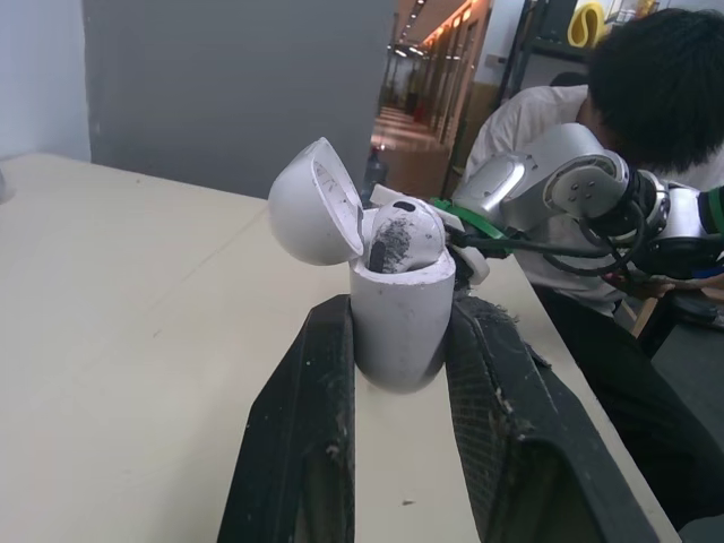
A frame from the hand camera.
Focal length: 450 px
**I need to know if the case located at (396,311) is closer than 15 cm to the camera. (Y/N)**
Y

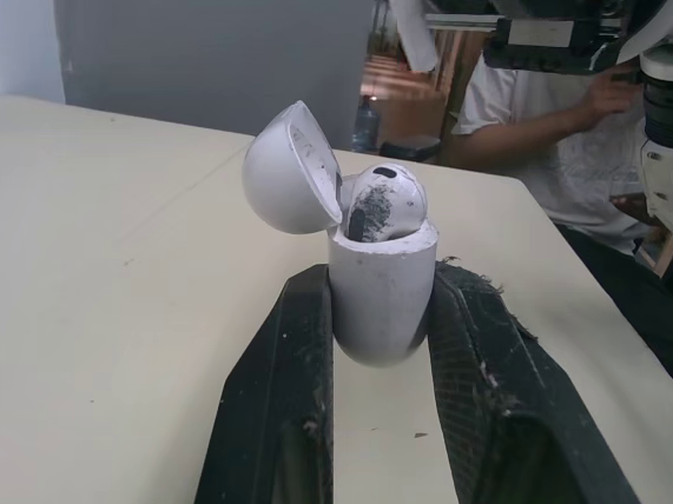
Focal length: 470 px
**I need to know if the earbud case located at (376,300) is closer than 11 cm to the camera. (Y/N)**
Y

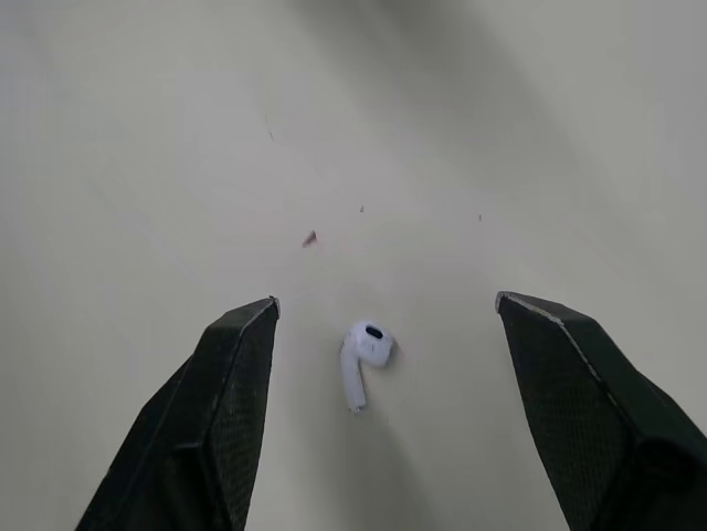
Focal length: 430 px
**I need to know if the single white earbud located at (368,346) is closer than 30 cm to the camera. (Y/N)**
Y

